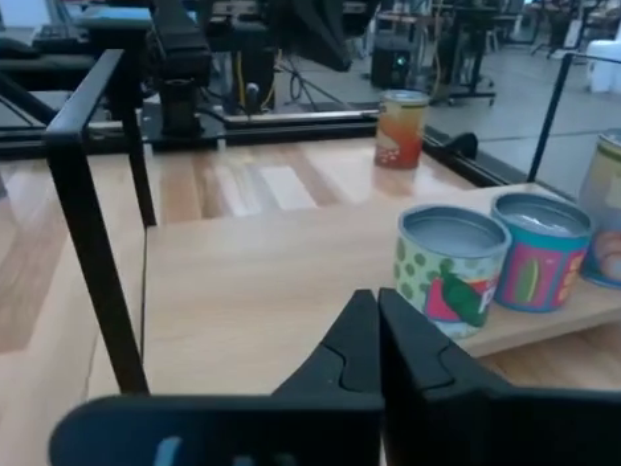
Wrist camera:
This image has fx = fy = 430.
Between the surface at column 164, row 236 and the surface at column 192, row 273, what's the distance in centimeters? About 6.2 cm.
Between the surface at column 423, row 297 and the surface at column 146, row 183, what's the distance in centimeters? About 23.4 cm.
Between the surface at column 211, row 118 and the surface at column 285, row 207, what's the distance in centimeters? About 29.7 cm.
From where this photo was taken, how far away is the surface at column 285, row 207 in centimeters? About 51.3 cm.
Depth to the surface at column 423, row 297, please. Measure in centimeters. About 25.1 cm.
